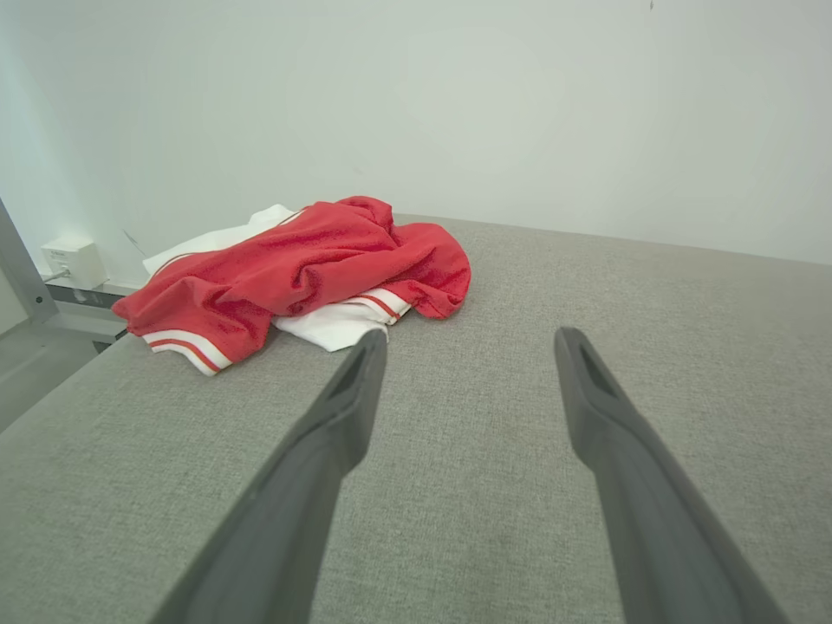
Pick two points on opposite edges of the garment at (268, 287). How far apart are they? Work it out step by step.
True size ≈ 23.0 cm
Endpoints: (127, 322), (456, 241)
Size in pixels = √((456 - 127)² + (322 - 241)²) = 339 px
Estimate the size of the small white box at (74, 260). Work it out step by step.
True size ≈ 10.9 cm
Endpoints: (64, 237), (86, 288)
Size in pixels = √((86 - 64)² + (288 - 237)²) = 56 px
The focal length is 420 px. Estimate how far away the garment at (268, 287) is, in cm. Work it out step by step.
Distance = focal length × true size / size in pixels = 420 × 23.0 / 339 = 28.5 cm
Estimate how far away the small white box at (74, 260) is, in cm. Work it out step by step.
Distance = focal length × true size / size in pixels = 420 × 10.9 / 56 = 81.8 cm
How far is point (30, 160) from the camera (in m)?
0.733
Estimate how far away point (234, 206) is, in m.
0.721
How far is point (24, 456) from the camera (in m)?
0.220
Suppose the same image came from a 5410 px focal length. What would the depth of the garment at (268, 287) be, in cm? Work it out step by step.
Distance = focal length × true size / size in pixels = 5410 × 23.0 / 339 = 367.1 cm
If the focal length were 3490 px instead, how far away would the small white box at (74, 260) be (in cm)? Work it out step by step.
Distance = focal length × true size / size in pixels = 3490 × 10.9 / 56 = 679.3 cm
